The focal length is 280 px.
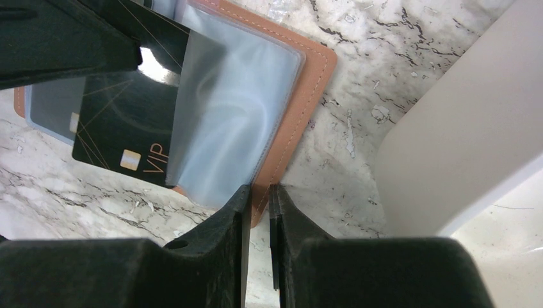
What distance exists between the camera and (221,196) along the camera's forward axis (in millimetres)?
151

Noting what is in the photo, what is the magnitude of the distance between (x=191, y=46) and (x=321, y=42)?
0.194 ft

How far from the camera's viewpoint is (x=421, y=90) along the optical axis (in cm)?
12.1

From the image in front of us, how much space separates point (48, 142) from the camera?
172mm

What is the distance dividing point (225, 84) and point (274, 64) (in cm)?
2.6

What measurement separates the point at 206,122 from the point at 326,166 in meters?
0.065

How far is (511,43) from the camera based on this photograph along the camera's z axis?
8.2cm

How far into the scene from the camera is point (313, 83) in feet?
0.415

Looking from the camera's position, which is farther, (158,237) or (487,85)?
(158,237)

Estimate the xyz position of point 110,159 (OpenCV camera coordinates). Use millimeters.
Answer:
(-86, 2, 145)

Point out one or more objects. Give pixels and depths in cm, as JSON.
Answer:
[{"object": "black credit card", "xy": [121, 128], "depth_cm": 14.0}]

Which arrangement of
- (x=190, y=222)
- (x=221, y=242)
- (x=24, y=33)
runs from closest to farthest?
(x=221, y=242)
(x=24, y=33)
(x=190, y=222)

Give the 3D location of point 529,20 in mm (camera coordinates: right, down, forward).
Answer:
(78, -41, 84)

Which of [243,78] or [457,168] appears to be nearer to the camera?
[457,168]

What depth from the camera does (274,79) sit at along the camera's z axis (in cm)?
12.3

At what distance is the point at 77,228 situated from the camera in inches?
7.61

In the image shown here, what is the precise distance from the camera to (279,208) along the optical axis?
107mm

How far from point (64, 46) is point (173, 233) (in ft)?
0.385
